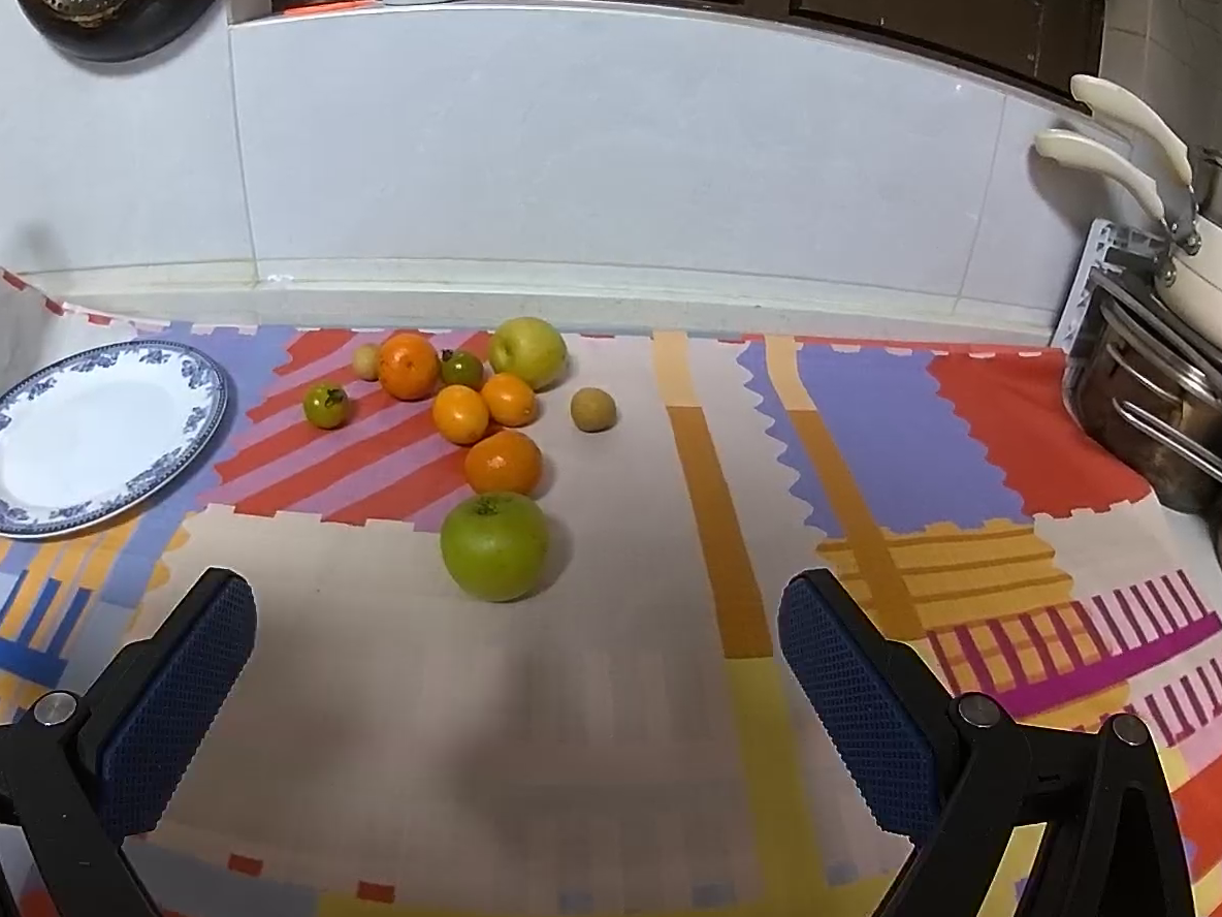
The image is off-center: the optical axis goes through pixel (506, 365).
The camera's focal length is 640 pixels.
[request] Give the large green apple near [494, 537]'s coordinates in the camera frame, in centimeters, with axes x forward, y right, z up.
[reply] (26.3, -0.9, -6.5)
